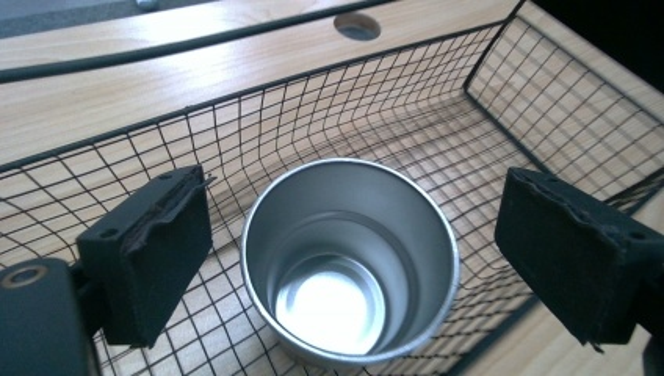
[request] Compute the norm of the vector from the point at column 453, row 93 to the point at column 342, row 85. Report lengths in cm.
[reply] Approx. 10.3 centimeters.
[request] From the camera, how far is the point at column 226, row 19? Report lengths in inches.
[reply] Approx. 12.8 inches.
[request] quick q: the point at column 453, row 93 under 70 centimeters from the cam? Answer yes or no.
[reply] Yes.
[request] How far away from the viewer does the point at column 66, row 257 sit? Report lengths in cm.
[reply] Approx. 19.1 centimeters.
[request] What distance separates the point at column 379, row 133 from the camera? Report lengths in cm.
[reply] Approx. 27.2 centimeters.
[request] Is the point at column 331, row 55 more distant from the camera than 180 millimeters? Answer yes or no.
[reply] Yes.
